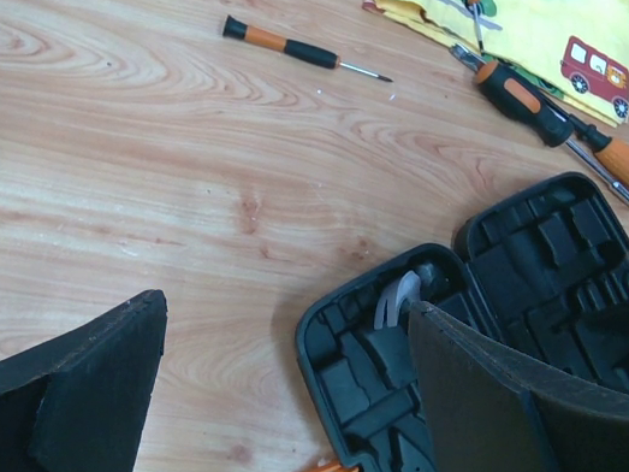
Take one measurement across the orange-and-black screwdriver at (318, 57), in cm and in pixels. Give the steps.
Physical span ≈ 13.8 cm
Edges: (225, 25), (385, 81)
Span in the image = √((385 - 225)² + (81 - 25)²) = 170 px
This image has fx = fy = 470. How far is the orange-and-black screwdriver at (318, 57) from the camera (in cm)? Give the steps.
Distance = focal length × physical span / span in the image = 470 × 13.8 / 170 = 38.2 cm
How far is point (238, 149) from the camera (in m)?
0.35
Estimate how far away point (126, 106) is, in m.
0.34
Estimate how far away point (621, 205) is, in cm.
43.6
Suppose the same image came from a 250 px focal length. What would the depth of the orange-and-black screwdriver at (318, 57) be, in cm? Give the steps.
Distance = focal length × physical span / span in the image = 250 × 13.8 / 170 = 20.3 cm
